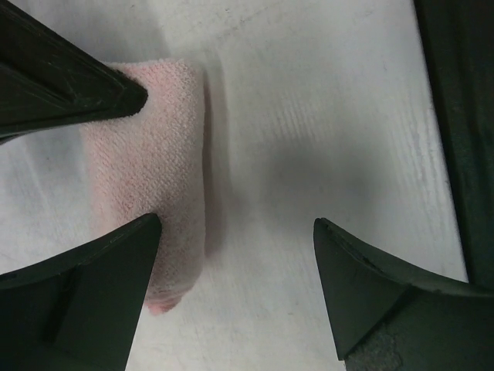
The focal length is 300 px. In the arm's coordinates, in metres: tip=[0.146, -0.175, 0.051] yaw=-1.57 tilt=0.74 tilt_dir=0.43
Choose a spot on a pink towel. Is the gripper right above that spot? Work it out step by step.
Pink towel: pixel (144, 156)
Where the gripper would land: (261, 203)
Error right in the picture ≈ -0.047 m
Error up in the picture ≈ 0.031 m
Picture right, in the arm's axes = (cos(yaw), sin(yaw)) = (cos(-1.57), sin(-1.57)) = (0.001, -1.000)
Picture up, in the arm's axes = (-sin(yaw), cos(yaw)) = (1.000, 0.001)
Move = error right × picture right + error up × picture up = -0.047 × (0.001, -1.000) + 0.031 × (1.000, 0.001) = (0.031, 0.047) m
New position = tip + move = (0.146, -0.175) + (0.031, 0.047) = (0.177, -0.128) m
Distance to move = √(0.031² + 0.047²) = 0.056 m
Lined up (within 0.02 m)? 0.056 ≥ 0.02, so no
